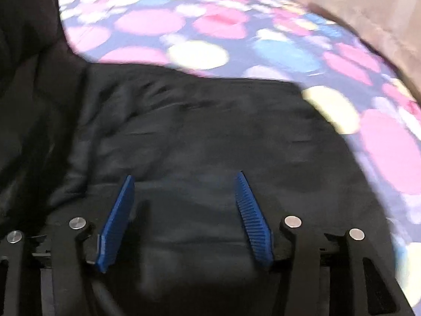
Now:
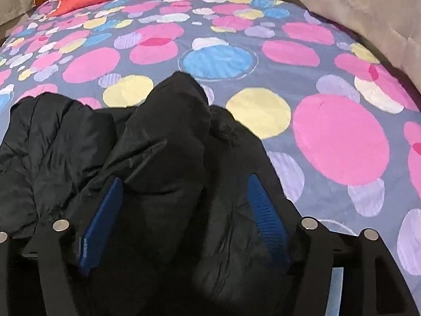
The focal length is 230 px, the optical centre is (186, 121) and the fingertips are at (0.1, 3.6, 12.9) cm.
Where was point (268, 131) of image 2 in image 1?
[343, 129]
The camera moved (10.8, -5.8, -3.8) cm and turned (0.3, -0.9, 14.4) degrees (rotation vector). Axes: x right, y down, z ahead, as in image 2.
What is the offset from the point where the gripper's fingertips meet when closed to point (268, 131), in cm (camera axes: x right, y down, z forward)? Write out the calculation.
Match in image 1: (343, 129)
Lens distortion: too large to triangulate
Depth by eye: about 30.6 cm
Right of the camera: about 11.5 cm
Down from the camera: about 1.4 cm
From the fingertips = (right, down, depth) - fingertips = (11.5, 1.4, 30.6) - (0.1, 3.6, 12.9) = (11.4, -2.2, 17.7) cm
If I closed now, would that point be between the fingertips? no
